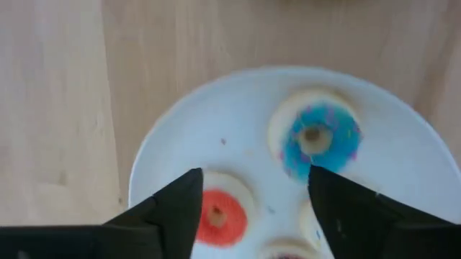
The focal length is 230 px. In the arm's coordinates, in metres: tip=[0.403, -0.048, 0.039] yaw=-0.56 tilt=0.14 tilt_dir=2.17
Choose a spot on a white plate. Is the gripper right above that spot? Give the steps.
White plate: at (215, 123)
Going straight down, the gripper lands at: (256, 142)
Gap right in the image ≈ -0.026 m
Gap up in the image ≈ 0.012 m
Image right, in the arm's axes = (cos(yaw), sin(yaw)) = (cos(-0.56), sin(-0.56)) = (0.847, -0.531)
Image up, in the arm's axes = (-sin(yaw), cos(yaw)) = (0.531, 0.847)
Move = gap right × image right + gap up × image up = -0.026 × (0.847, -0.531) + 0.012 × (0.531, 0.847) = (-0.016, 0.024) m
Goal = tip + move = (0.403, -0.048) + (-0.016, 0.024) = (0.387, -0.024) m
Distance to move = √((-0.016)² + 0.024²) = 0.029 m
Lined up (within 0.02 m)? 0.029 ≥ 0.02, so no
